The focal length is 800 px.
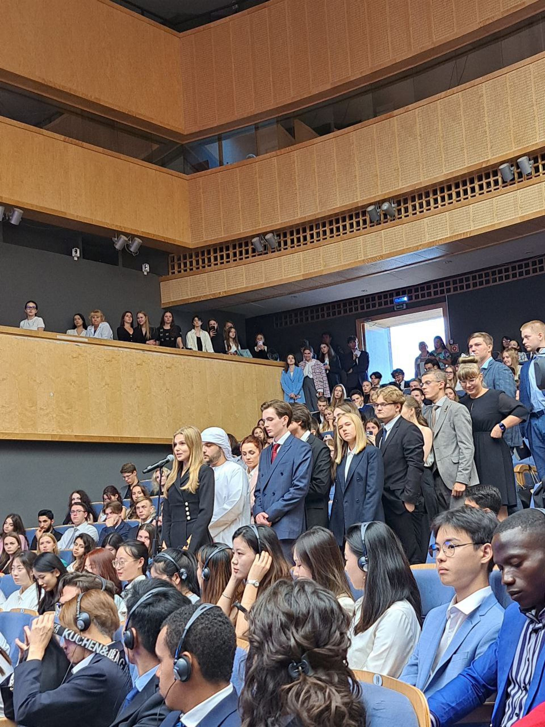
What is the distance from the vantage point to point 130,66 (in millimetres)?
12227

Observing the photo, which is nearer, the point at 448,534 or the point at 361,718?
the point at 361,718

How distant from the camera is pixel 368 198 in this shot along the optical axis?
36.1 feet

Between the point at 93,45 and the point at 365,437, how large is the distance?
9289mm

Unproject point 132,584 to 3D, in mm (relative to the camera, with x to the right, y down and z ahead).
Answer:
(-554, 870, 3174)

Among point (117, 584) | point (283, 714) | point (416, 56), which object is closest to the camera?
point (283, 714)

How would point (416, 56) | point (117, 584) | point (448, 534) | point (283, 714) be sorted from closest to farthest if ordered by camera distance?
point (283, 714)
point (448, 534)
point (117, 584)
point (416, 56)

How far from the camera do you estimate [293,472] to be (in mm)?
4668

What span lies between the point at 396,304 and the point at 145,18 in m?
6.01

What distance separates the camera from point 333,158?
37.6 feet

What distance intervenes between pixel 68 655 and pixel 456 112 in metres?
9.20

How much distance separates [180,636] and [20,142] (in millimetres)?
10058

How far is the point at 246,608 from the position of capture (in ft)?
10.0

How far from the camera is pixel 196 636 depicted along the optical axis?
187 centimetres

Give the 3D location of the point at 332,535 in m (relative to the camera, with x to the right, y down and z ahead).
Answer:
(0.23, 0.67, 3.11)

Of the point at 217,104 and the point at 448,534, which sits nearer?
the point at 448,534

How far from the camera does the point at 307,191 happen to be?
11711mm

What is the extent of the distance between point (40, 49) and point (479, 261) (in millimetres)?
6792

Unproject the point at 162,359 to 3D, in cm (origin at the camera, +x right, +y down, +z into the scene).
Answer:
(-153, -6, 1119)

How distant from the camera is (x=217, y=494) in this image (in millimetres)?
4852

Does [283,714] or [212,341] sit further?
[212,341]

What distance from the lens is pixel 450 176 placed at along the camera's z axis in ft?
33.6

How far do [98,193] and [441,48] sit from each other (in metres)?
5.13
